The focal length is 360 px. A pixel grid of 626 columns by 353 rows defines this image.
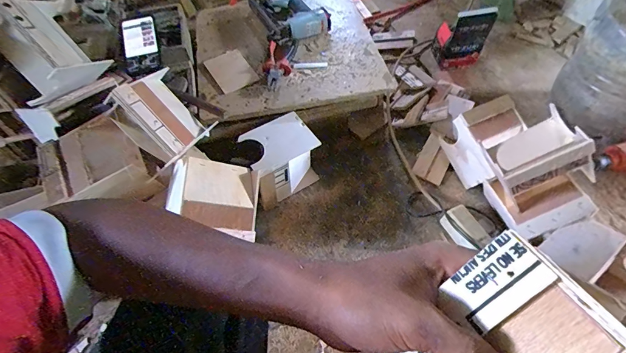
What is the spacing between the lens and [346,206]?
0.820 meters

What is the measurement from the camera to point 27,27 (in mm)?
583

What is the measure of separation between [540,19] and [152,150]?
4.246 feet

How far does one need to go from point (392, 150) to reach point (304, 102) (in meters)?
0.255

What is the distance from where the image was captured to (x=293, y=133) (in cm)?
73.0

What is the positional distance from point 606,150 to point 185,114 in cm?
93.0

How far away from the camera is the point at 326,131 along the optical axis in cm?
86.3

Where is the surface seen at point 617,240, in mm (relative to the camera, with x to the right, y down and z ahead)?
(555, 117, 652)

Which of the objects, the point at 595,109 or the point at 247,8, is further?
the point at 247,8

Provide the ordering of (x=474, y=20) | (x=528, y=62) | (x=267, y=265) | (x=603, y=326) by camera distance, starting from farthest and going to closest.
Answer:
(x=528, y=62), (x=474, y=20), (x=267, y=265), (x=603, y=326)

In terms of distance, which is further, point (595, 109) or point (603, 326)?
point (595, 109)

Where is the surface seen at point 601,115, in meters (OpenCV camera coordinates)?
(0.644, -0.135, 0.799)

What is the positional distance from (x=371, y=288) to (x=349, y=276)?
1.5cm

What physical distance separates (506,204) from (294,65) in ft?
1.794

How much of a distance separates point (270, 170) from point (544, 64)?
2.937 feet

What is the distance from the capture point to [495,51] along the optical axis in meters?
1.099

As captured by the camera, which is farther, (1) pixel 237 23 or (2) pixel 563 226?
(1) pixel 237 23

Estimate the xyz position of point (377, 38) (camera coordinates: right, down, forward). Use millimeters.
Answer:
(211, -453, 1179)

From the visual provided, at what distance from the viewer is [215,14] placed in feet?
3.115

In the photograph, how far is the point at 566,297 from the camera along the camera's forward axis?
0.591 feet

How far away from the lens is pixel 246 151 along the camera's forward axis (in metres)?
0.753

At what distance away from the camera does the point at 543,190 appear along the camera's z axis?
28.28 inches

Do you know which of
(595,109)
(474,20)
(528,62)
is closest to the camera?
(595,109)
